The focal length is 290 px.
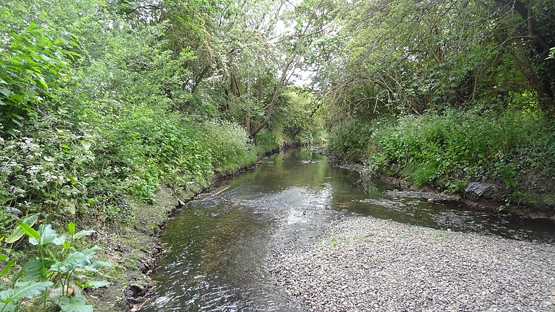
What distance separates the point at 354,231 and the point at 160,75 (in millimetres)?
9638

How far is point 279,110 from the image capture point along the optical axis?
26.4 meters

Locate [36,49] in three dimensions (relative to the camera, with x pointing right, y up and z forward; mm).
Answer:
(-3396, 1500, 4031)

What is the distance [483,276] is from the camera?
14.5 feet

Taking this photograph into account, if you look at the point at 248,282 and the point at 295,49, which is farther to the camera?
the point at 295,49

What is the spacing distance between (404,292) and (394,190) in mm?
8275

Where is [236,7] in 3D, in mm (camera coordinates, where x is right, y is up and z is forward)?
(-2077, 7486, 14398)

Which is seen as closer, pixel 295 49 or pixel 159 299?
pixel 159 299

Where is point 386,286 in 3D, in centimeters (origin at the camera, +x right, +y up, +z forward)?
(164, -196, 430)

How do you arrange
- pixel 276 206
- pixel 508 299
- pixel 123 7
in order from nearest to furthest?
pixel 508 299 → pixel 276 206 → pixel 123 7

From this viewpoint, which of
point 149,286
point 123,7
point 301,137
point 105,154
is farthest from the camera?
point 301,137

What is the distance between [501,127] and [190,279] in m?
9.98

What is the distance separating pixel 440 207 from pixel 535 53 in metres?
5.82

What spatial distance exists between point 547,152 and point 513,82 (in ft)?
13.6

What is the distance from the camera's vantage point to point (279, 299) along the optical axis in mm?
4289

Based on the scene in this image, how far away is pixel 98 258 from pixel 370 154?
49.1 feet

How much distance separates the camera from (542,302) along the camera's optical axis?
372 cm

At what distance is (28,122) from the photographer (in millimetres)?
4133

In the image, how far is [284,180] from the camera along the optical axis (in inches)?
580

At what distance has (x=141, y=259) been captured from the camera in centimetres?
526

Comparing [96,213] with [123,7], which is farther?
[123,7]

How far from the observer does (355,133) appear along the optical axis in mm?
19766

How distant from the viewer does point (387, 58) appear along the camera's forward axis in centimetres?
1140
